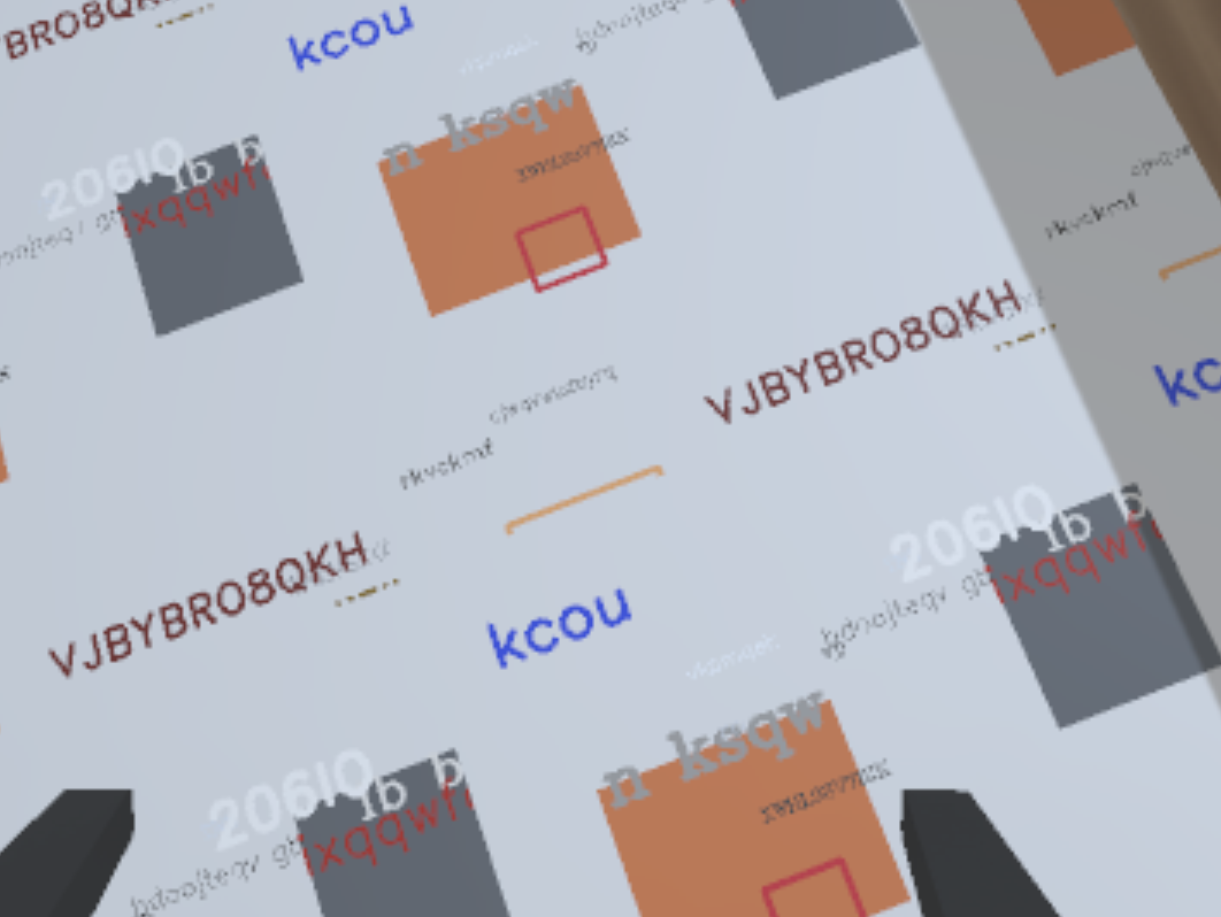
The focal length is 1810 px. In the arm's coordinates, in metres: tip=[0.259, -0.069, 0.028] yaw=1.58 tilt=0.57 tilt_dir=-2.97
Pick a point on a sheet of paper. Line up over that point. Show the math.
Sheet of paper: pixel (432, 363)
Going straight down, the gripper lands at: (553, 826)
Offset right in the picture ~ -0.013 m
Offset up in the picture ~ 0.043 m
Picture right, in the arm's axes = (cos(yaw), sin(yaw)) = (cos(1.58), sin(1.58)) = (-0.009, 1.000)
Picture up, in the arm's axes = (-sin(yaw), cos(yaw)) = (-1.000, -0.009)
Move = offset right * picture right + offset up * picture up = -0.013 * (-0.009, 1.000) + 0.043 * (-1.000, -0.009) = (-0.043, -0.013) m
New position = tip + move = (0.259, -0.069) + (-0.043, -0.013) = (0.216, -0.082) m
Distance to move = sqrt((-0.043)**2 + (-0.013)**2) = 0.045 m
Lined up to begin with (within 0.02 m)? 0.045 >= 0.02, so no
